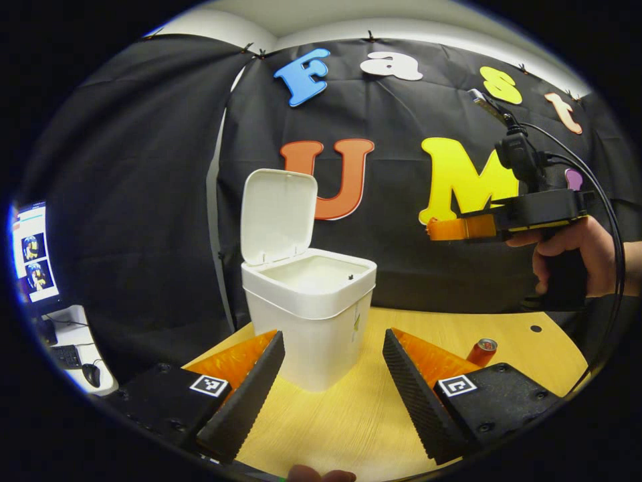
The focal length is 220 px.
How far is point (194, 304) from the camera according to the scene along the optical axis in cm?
73.4

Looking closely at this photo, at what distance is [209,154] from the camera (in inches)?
28.11

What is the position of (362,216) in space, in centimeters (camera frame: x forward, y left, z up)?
(63.5, -12.6, 8.5)

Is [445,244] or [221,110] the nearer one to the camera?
[445,244]

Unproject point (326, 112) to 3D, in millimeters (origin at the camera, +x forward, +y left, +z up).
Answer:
(625, -6, 512)

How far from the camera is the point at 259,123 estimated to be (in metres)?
0.696

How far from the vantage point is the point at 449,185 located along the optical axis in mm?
527

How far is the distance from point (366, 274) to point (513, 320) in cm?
64.3

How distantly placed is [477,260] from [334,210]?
0.488 m

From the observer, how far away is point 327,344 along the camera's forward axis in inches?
11.32

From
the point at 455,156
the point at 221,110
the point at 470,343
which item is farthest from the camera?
the point at 221,110

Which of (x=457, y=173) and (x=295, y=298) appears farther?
(x=457, y=173)

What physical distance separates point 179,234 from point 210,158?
35.7 cm

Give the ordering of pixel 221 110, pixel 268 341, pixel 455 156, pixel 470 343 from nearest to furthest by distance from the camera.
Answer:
pixel 268 341 < pixel 470 343 < pixel 455 156 < pixel 221 110

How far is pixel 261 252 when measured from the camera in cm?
37.3

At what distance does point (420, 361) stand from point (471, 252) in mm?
596

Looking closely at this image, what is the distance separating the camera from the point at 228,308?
863mm

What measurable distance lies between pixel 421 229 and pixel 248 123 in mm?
782

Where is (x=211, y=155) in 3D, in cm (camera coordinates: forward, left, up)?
(72.2, 44.8, 38.9)

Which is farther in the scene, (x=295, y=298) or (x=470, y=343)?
(x=470, y=343)

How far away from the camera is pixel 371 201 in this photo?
2.033 feet

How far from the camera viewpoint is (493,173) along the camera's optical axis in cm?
46.6

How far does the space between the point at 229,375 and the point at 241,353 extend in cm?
2.6
